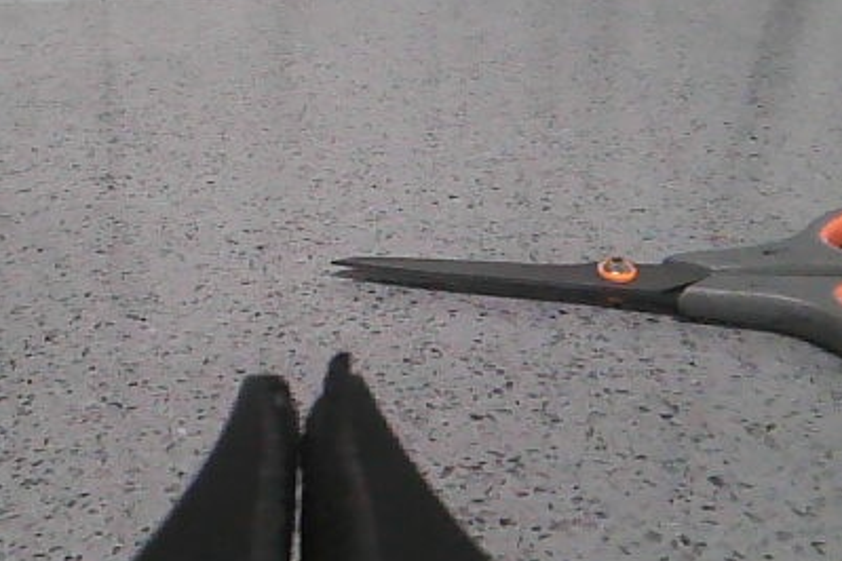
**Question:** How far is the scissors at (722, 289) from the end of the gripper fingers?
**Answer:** 8.0 inches

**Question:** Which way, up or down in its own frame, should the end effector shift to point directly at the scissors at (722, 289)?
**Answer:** down

